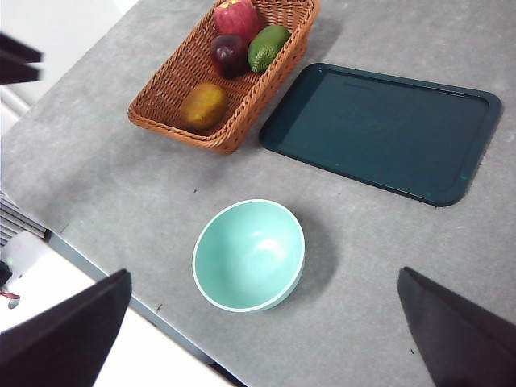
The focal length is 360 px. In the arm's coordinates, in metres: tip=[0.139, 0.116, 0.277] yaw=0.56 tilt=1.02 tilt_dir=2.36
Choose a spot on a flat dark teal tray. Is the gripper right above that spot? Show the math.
Flat dark teal tray: pixel (379, 130)
Where the gripper would land: (363, 386)
Error right in the image ≈ 0.062 m
Error up in the image ≈ 0.280 m
Image right, in the arm's axes = (cos(yaw), sin(yaw)) = (cos(0.56), sin(0.56)) = (0.847, 0.531)
Image up, in the arm's axes = (-sin(yaw), cos(yaw)) = (-0.531, 0.847)
Move = error right * image right + error up * image up = 0.062 * (0.847, 0.531) + 0.280 * (-0.531, 0.847) = (-0.096, 0.270) m
New position = tip + move = (0.139, 0.116) + (-0.096, 0.270) = (0.043, 0.386) m
Distance to move = sqrt((-0.096)^2 + 0.270^2) = 0.287 m
Lined up (within 0.02 m)? 0.287 >= 0.02, so no
